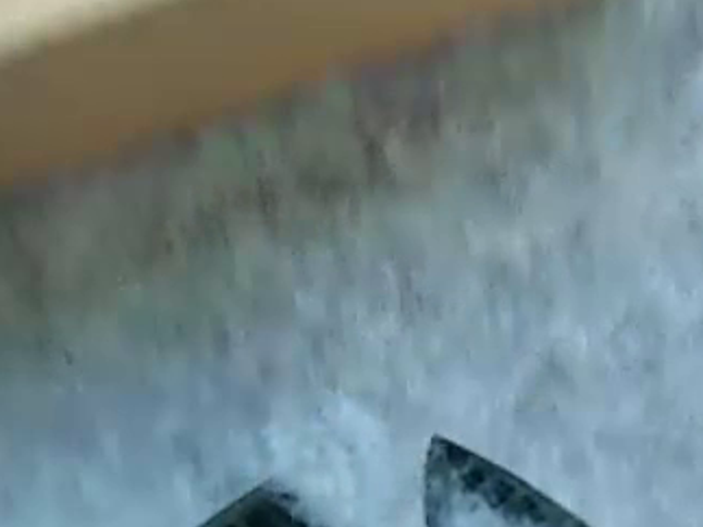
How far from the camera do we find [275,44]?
0.477 ft

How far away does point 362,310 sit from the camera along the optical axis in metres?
0.151

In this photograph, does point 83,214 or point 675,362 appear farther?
point 83,214

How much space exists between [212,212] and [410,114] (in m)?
0.035

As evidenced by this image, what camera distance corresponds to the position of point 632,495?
0.138m

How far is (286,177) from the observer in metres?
0.159

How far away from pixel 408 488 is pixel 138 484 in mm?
41

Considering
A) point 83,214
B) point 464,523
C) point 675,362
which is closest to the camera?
point 464,523

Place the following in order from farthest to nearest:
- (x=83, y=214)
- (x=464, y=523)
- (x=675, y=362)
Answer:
(x=83, y=214)
(x=675, y=362)
(x=464, y=523)

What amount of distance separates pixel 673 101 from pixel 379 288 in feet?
0.177

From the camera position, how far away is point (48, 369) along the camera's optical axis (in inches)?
6.17

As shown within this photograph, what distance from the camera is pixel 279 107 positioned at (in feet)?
0.531

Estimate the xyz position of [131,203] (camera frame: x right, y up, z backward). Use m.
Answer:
(-0.036, 0.010, -0.162)

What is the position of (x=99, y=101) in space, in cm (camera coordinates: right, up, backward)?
(-3.6, 2.3, -14.4)

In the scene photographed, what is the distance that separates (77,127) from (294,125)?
3.4cm

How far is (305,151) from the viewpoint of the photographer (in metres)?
0.159

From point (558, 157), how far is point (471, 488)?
0.200 feet

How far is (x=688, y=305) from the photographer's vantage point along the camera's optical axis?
144 mm

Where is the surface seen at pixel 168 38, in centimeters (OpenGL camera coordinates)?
(-2.5, 3.0, -13.6)

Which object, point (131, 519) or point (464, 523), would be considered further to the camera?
point (131, 519)

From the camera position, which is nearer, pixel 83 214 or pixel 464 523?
pixel 464 523

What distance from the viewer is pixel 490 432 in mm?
144

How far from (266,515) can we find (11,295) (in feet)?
0.220
